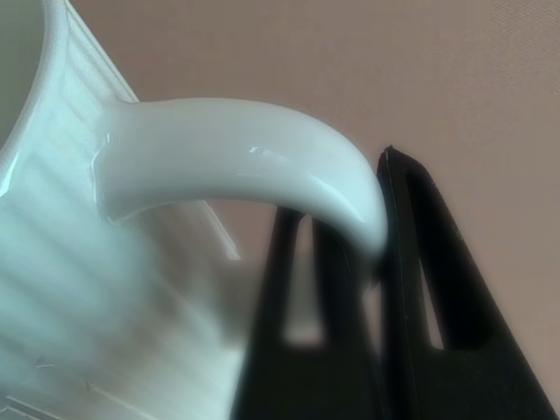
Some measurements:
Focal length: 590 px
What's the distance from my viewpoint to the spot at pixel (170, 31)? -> 29.9 cm
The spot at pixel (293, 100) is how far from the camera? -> 30.0 cm
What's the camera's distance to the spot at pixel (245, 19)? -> 28.5 cm
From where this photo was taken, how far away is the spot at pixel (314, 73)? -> 29.0 cm
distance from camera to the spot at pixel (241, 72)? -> 30.1 cm
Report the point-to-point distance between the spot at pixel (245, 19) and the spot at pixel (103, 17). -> 7.6 cm
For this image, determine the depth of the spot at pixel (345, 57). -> 28.2 cm
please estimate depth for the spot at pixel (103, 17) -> 30.4 cm
